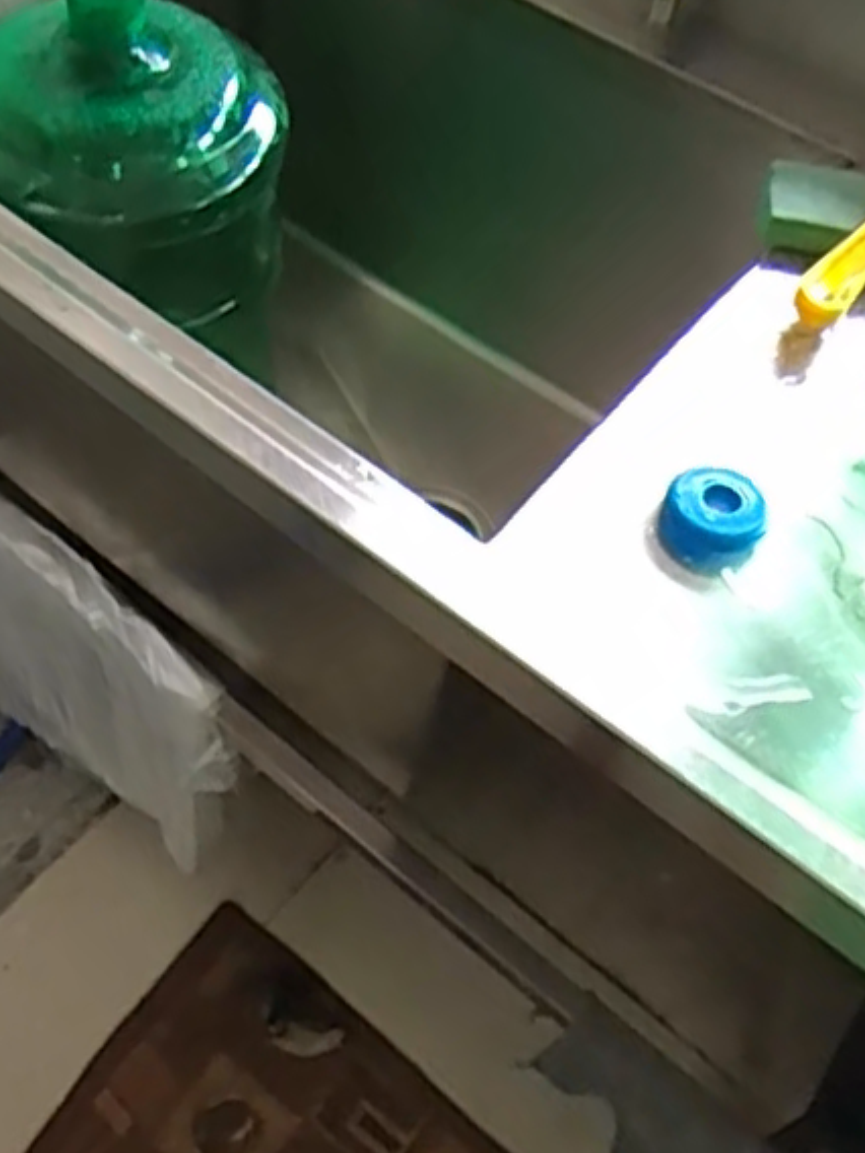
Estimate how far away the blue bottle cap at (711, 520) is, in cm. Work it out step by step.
Endpoints: (656, 520), (767, 520)
Physical size ≈ 6.1 cm
Size in pixels = 767 − 656 = 111 px
Focal length ≈ 1160 px
Depth = focal length × physical size / size in pixels = 1160 × 6.1 / 111 = 63.7 cm
